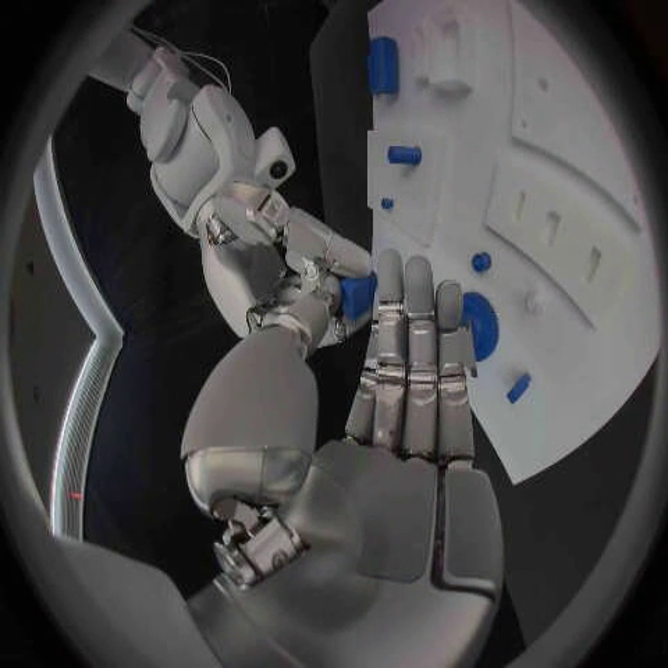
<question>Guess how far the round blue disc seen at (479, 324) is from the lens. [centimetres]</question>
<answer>14.8</answer>
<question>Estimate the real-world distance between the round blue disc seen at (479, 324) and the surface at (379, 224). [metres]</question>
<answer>0.211</answer>
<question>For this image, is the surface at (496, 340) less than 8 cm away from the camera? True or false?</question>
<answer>false</answer>
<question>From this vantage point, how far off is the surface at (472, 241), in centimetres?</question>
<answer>14.8</answer>
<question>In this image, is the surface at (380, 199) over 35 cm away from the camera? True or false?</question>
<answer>false</answer>
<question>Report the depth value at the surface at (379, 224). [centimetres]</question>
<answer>29.3</answer>
